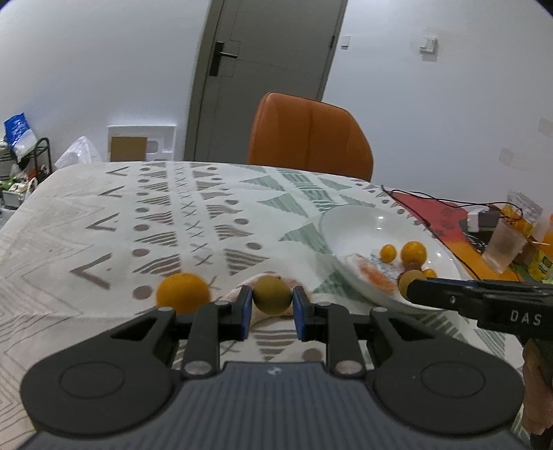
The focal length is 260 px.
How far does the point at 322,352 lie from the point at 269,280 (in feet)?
0.317

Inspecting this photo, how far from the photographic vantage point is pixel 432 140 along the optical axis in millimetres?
890

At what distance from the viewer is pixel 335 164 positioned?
0.851 m

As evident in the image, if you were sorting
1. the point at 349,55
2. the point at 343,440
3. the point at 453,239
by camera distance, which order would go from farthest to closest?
1. the point at 349,55
2. the point at 453,239
3. the point at 343,440

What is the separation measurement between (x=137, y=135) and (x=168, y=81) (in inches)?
15.41

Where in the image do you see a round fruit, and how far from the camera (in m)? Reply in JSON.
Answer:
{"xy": [272, 294], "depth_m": 0.139}

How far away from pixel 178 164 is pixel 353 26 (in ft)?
5.266

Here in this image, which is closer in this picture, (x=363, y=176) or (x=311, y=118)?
(x=311, y=118)

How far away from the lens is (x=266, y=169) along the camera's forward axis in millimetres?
518

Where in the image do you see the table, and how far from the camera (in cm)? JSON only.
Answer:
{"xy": [104, 215], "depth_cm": 27.1}

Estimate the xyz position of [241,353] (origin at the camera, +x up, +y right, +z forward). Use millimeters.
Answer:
(-93, -25, 178)

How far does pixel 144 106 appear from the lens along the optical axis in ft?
4.301

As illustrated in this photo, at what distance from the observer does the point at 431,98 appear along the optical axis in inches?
33.66

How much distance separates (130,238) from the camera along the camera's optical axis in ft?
0.806

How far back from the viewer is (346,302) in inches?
9.55

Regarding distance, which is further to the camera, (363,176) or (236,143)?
(236,143)

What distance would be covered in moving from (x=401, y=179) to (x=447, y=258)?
0.898 meters

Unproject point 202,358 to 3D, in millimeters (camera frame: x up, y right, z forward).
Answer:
(-35, -20, 62)

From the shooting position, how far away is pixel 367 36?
114.0cm
